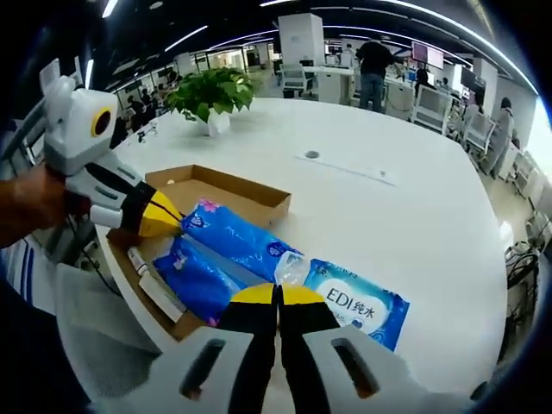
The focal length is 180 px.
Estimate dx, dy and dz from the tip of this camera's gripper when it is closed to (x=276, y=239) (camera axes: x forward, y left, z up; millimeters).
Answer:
(14, 11, 28)

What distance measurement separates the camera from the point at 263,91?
4.096 metres

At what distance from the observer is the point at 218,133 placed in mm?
713

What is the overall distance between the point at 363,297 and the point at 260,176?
14.63 inches

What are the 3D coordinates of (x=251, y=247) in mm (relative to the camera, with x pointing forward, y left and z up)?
(134, 19, -33)

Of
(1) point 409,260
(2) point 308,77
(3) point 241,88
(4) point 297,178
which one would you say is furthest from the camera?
(2) point 308,77

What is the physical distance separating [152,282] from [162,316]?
2.62 inches

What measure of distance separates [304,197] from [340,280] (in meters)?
0.214

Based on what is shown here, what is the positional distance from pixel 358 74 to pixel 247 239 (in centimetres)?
297.0

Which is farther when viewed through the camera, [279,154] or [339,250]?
[279,154]

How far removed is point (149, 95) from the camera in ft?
13.474

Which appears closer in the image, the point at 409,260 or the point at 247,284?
the point at 247,284

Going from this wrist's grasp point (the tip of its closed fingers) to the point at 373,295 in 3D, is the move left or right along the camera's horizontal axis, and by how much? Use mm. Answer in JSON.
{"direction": "right", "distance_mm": 125}

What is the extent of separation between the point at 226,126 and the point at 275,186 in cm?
47.7

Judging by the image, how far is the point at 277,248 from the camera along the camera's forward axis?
136mm

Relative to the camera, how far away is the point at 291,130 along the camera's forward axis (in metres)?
0.650

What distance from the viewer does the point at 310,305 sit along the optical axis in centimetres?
7.9

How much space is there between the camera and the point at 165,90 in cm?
427.1

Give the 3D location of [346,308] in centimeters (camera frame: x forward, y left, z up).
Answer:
(20.0, -9.3, -13.9)

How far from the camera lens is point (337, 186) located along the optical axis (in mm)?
413

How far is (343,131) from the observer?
0.617 m

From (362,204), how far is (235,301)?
13.97 inches

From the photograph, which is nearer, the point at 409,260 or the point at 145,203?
the point at 145,203

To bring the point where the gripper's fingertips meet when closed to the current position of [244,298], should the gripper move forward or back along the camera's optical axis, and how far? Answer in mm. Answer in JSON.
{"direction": "back", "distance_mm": 42}

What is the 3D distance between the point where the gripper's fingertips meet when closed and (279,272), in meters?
0.011

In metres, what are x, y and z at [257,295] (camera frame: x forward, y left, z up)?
(0.091, 0.011, -0.050)

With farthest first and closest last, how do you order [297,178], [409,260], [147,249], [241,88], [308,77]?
1. [308,77]
2. [241,88]
3. [297,178]
4. [147,249]
5. [409,260]
